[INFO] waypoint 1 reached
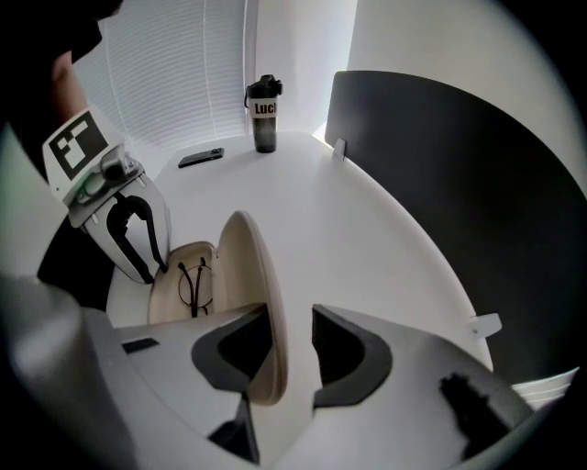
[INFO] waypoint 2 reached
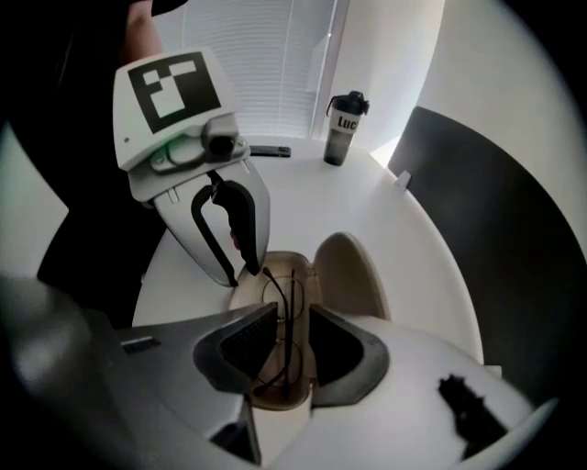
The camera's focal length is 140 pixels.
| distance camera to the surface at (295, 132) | 0.569 meters. |
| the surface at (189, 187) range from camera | 0.089 meters. |
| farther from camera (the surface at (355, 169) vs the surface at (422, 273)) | The surface at (355, 169). |
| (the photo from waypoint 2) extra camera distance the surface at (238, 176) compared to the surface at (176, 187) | 0.031 meters. |
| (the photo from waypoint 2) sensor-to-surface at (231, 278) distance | 0.115 meters. |
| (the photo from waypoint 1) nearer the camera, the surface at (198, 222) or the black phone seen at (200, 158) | The surface at (198, 222). |
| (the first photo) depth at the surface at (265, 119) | 0.306 meters. |
